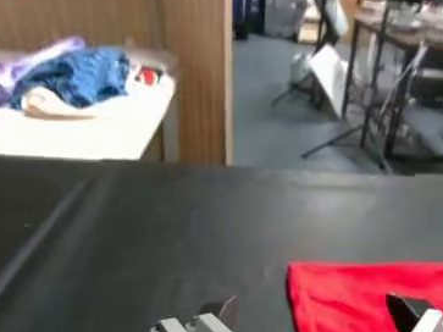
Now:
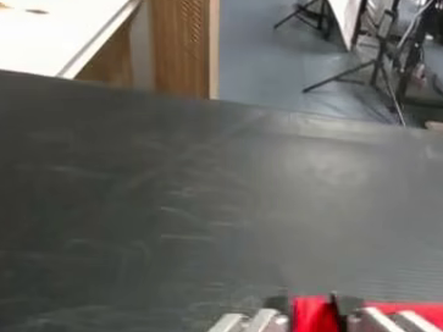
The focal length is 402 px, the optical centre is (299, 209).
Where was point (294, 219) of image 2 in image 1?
[294, 228]
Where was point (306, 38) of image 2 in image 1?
[301, 111]
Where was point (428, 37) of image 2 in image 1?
[412, 100]
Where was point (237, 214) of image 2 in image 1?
[260, 227]
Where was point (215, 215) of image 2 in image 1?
[248, 228]
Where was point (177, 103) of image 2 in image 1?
[216, 169]
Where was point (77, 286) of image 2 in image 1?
[181, 262]
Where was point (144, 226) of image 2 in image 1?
[210, 235]
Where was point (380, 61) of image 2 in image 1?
[366, 126]
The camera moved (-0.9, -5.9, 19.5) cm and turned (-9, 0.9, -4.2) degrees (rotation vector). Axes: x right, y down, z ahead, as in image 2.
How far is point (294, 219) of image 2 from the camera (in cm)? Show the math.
In image 1: (294, 228)
Lens distortion: small
With the camera's turn undone = (294, 228) rotated by (9, -0.9, 4.2) degrees = (289, 164)
Disparity in y = 164 - 219 = -55 px
Pixels from centre = 164 - 209 = -45 px
Depth = (focal length * move down - pixels from centre * move ahead) / disparity = (402 * (-5.9) - (-45) * 19.5) / (-55) = (-2371.8 - (-877.5)) / (-55) = -1494.3 / (-55) = 27.2 cm
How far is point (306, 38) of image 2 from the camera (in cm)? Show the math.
In image 1: (301, 111)
Lens distortion: small
With the camera's turn undone = (301, 111) rotated by (9, -0.9, 4.2) degrees = (305, 41)
Disparity in y = 41 - 38 = 3 px, too small to triangulate
Depth ~ 286.8 cm
